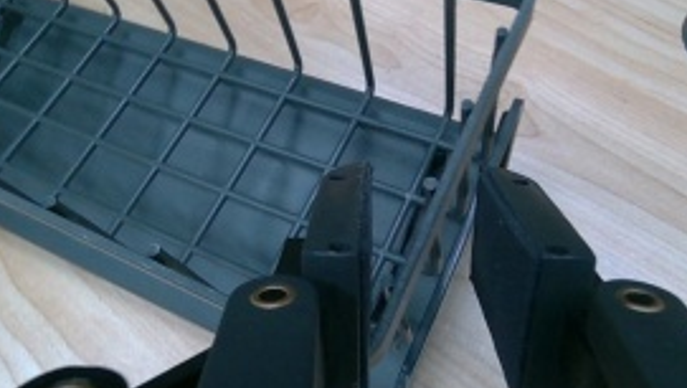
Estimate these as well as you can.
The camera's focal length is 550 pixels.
1. Say how far the spot at x=553, y=363 is from the spot at x=637, y=224. Use millimeters.
137 mm
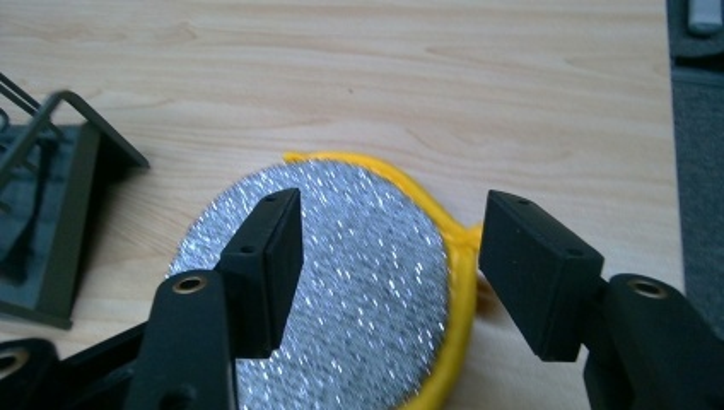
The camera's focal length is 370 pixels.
2. Say how far the spot at x=164, y=70 is from the basket located at x=52, y=212. Use millimeters.
135 mm
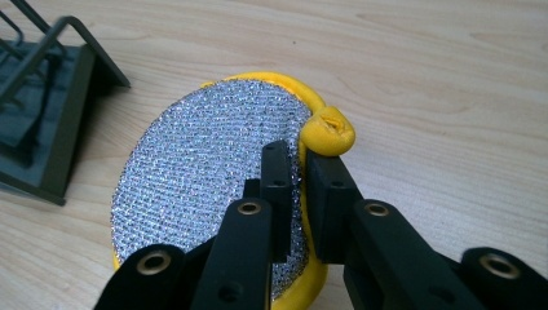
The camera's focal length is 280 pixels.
3. Say how far the spot at x=416, y=101 is from the spot at x=118, y=87. Use millimeters.
205 mm
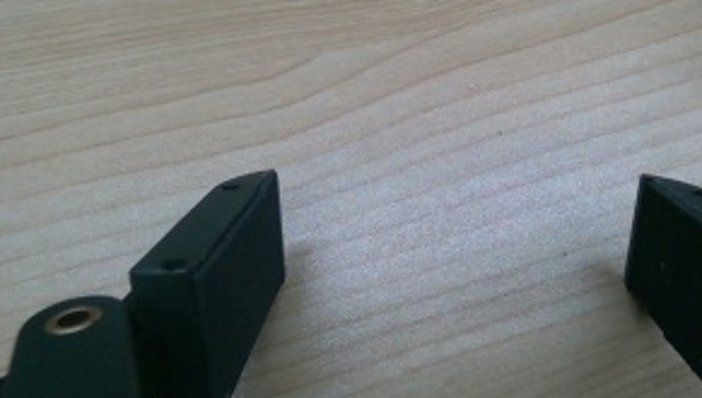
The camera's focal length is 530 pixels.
4. Say how far the spot at x=411, y=346 is from the spot at x=382, y=75. Use millimeters.
67 mm
